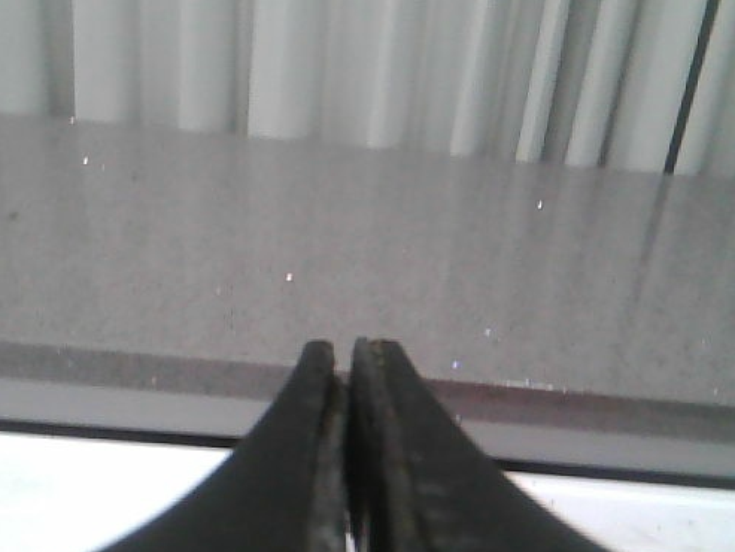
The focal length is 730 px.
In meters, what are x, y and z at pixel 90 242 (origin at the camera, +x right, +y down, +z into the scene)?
(-0.291, -0.035, 0.765)

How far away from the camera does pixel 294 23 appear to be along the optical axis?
1085 mm

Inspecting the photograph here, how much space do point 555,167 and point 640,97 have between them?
0.610 feet

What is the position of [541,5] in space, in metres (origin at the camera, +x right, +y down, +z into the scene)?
(0.268, -0.415, 1.105)

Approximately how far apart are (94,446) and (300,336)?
0.197 metres

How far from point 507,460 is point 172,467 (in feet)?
0.939

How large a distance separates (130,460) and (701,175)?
969 millimetres

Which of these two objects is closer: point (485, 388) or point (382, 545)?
point (382, 545)

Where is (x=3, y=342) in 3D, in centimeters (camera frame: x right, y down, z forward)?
(-29.3, 5.3, 59.4)

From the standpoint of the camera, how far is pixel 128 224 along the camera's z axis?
816 millimetres

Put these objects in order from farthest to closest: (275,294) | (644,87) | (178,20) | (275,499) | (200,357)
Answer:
1. (644,87)
2. (178,20)
3. (275,294)
4. (200,357)
5. (275,499)

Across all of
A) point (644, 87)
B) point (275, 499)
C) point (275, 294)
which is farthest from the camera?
point (644, 87)

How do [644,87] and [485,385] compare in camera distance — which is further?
[644,87]

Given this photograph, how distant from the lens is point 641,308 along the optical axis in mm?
741

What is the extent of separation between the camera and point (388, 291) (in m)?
0.726

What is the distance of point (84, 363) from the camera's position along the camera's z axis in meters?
0.601

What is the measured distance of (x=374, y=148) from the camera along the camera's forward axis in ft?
3.847

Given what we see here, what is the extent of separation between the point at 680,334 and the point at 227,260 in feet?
1.469

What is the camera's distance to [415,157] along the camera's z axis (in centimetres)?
113.4

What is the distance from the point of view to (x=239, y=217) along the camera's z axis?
0.861m

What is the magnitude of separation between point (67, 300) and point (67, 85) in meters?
0.630

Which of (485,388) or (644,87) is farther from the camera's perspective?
(644,87)

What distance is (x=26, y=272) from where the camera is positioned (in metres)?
0.698
